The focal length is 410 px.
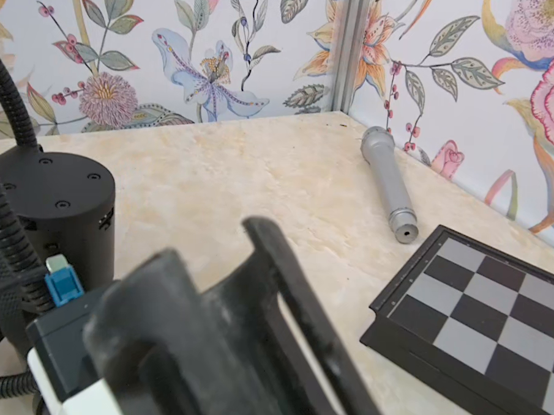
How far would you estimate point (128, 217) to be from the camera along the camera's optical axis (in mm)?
461

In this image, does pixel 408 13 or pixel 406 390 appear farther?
pixel 408 13

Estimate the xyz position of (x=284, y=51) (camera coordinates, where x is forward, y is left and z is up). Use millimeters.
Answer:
(758, -11, 264)

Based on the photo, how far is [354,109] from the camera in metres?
0.832

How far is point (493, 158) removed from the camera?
1.902ft

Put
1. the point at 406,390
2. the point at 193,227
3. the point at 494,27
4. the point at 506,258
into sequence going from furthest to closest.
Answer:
the point at 494,27 → the point at 193,227 → the point at 506,258 → the point at 406,390

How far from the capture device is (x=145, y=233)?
0.439m

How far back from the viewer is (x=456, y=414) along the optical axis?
0.299 m

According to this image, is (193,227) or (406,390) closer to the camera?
(406,390)

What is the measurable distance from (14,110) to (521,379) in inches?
13.74

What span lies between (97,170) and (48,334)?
115 millimetres

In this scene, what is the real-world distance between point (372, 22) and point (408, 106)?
16.6 centimetres

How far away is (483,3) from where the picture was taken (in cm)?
56.2

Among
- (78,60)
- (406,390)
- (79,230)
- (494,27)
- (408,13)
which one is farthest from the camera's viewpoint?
(408,13)

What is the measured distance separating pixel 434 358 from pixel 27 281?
0.268 meters

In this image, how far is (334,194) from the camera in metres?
0.538

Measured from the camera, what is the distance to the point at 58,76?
0.619 m

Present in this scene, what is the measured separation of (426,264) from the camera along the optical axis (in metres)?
0.375

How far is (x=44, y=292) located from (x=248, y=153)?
476 millimetres

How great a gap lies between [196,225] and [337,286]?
168 mm

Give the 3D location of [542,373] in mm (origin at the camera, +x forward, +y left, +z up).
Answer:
(288, -183, -108)

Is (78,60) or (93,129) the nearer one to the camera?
(78,60)

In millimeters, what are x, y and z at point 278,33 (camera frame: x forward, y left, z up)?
(736, 0, 285)
